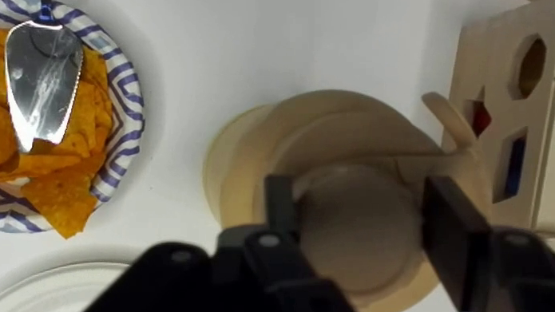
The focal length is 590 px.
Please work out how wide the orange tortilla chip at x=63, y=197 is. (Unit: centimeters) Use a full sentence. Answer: The orange tortilla chip at x=63, y=197 is approximately 4.1 cm in width.
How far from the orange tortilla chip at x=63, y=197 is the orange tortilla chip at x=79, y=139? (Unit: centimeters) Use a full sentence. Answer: The orange tortilla chip at x=63, y=197 lies at a distance from the orange tortilla chip at x=79, y=139 of about 4.2 cm.
